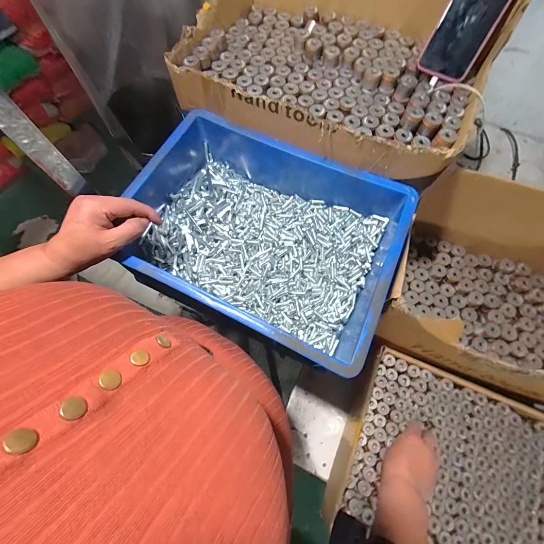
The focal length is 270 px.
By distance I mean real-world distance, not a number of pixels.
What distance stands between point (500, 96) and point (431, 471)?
118.8cm

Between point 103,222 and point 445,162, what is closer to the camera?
point 103,222

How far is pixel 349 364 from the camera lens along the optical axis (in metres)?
0.32

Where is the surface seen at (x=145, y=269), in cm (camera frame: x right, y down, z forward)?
(-16.8, -0.3, 36.3)

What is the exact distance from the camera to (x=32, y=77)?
1.71 metres

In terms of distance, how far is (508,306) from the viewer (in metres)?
0.66

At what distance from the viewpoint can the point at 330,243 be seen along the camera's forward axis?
48.6 cm

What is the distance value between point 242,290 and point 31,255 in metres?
0.28

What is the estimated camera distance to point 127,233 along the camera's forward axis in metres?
0.34

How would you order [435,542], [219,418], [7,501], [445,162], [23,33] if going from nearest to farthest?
[7,501]
[219,418]
[445,162]
[435,542]
[23,33]

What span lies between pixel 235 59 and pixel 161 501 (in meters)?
0.62

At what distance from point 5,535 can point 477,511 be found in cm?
66.4

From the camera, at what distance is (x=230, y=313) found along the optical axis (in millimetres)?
346

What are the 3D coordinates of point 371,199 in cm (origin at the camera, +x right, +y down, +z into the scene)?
(16.8, -12.1, 45.7)

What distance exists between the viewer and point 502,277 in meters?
0.68

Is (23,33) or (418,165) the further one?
(23,33)

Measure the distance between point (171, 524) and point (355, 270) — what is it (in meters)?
0.40

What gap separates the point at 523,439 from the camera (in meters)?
0.51

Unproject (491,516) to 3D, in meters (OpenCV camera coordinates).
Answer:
(0.377, 0.421, 0.468)

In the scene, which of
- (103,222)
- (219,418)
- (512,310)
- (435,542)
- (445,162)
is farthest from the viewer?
(512,310)

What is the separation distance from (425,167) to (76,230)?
1.501 ft

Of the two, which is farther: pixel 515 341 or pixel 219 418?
pixel 515 341

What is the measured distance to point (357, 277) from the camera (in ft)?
1.48
